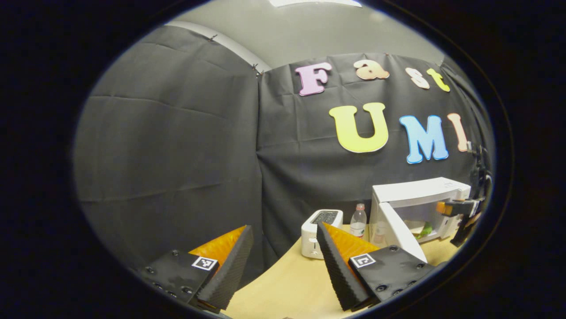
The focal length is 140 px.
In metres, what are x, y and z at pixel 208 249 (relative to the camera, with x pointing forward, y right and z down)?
(0.082, -0.061, 0.081)

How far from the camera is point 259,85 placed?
3.553 ft

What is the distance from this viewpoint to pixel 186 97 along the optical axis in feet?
1.683

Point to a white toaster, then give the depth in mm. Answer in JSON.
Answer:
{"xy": [310, 235], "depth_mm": 421}

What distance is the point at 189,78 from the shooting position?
513 millimetres

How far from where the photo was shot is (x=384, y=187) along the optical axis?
525 mm

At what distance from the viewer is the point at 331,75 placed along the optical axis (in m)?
0.839

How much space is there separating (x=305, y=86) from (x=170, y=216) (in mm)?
1208

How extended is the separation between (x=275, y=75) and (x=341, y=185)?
1.149 meters

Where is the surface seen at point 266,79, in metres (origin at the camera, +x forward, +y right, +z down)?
(1.084, -0.152, -0.846)

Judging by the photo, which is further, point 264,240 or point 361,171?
point 264,240

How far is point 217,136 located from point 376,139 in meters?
0.862

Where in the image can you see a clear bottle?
[357,221]

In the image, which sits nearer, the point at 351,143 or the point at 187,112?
the point at 187,112

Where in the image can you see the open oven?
[415, 208]

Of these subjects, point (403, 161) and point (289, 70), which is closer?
point (403, 161)

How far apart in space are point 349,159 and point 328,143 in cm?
15.6

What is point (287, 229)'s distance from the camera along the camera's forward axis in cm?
84.8

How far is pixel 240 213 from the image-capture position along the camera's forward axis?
27.62 inches

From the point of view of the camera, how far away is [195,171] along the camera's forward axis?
1.760 feet
